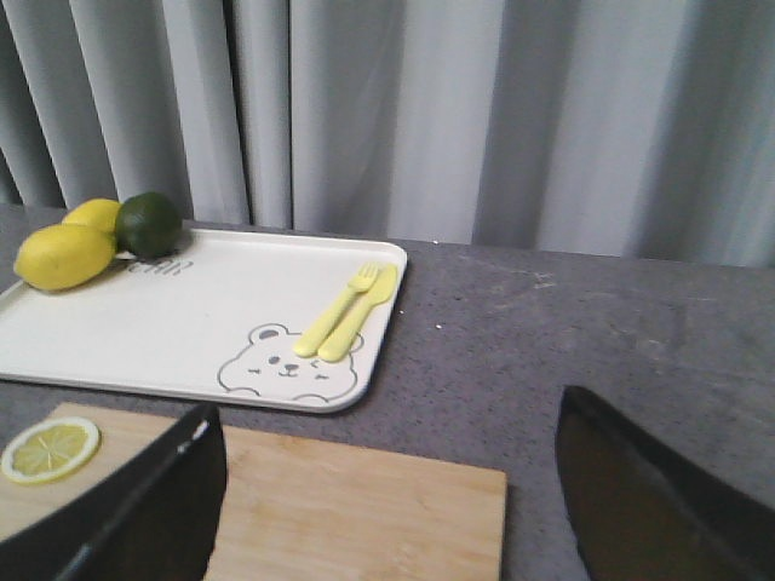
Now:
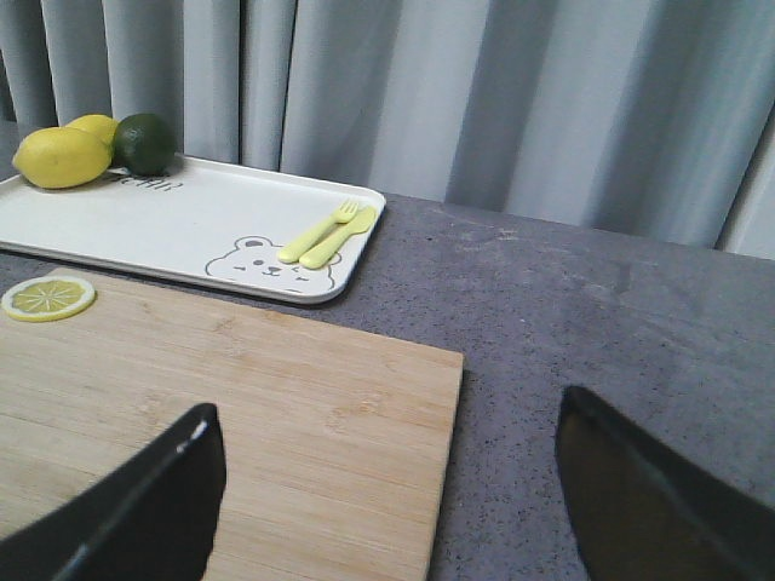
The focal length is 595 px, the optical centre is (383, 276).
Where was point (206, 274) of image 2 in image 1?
[219, 384]
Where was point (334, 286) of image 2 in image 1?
[357, 383]
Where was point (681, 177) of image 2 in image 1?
[733, 192]
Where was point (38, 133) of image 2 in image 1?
[35, 237]
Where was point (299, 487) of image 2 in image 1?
out of view
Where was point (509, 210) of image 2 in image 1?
[542, 244]
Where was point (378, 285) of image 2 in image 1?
[405, 372]
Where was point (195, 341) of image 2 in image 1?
hidden
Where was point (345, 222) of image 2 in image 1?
[365, 290]
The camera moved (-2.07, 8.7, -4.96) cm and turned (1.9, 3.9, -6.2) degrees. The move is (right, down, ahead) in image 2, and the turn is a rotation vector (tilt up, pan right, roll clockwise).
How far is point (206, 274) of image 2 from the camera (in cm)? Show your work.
Match in image 1: (219, 384)
Lens distortion: small
With the camera's turn undone = (219, 384) rotated by (-1.9, -3.9, 6.2) degrees = (161, 386)
Shift in y = 386 - 274 = 112 px
Pixels from centre = 386 - 276 = 110 px
Depth = (focal length * move down - pixels from centre * move ahead) / shift = (595 * 8.7 - 110 * (-4.96)) / 112 = (5176.5 - (-545.6)) / 112 = 5722.1 / 112 = 51.1 cm
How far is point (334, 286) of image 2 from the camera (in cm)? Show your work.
Match in image 1: (357, 383)
Lens distortion: small
With the camera's turn undone = (357, 383) rotated by (-1.9, -3.9, 6.2) degrees = (303, 398)
Shift in y = 398 - 286 = 112 px
Pixels from centre = 398 - 276 = 122 px
Depth = (focal length * move down - pixels from centre * move ahead) / shift = (595 * 8.7 - 122 * (-4.96)) / 112 = (5176.5 - (-605.12)) / 112 = 5781.62 / 112 = 51.6 cm
